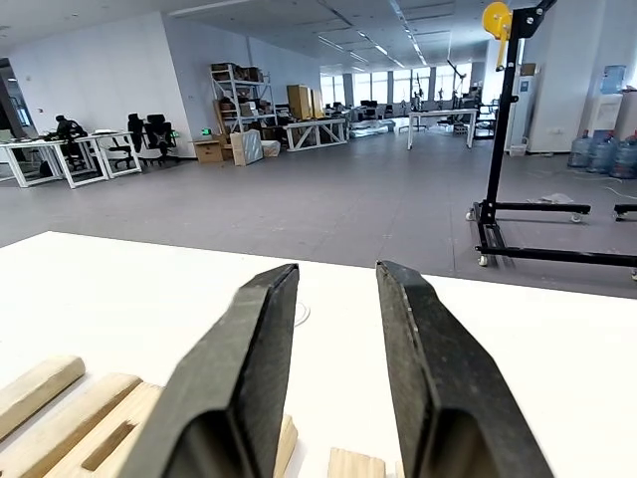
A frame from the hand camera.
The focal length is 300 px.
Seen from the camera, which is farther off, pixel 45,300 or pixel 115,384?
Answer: pixel 45,300
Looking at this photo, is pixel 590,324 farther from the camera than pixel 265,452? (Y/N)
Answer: Y
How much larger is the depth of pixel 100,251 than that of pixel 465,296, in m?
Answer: 0.166 m
